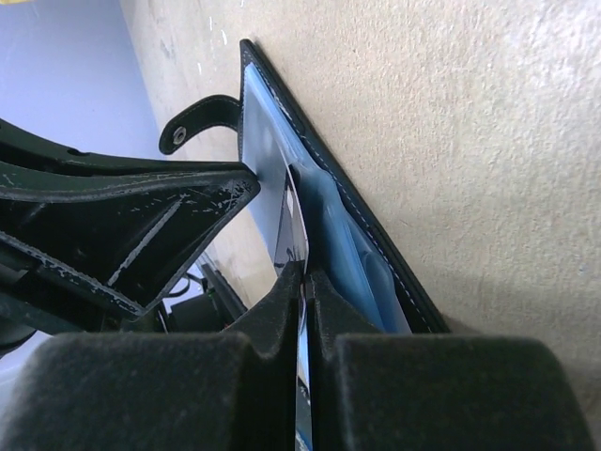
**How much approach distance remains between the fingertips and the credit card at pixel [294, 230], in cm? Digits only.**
1.5

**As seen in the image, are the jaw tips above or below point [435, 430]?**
Above.

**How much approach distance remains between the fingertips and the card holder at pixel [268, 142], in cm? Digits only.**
4.8

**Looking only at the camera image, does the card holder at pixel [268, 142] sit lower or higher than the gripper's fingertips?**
Higher.

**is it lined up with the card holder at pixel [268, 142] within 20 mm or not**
Nope.

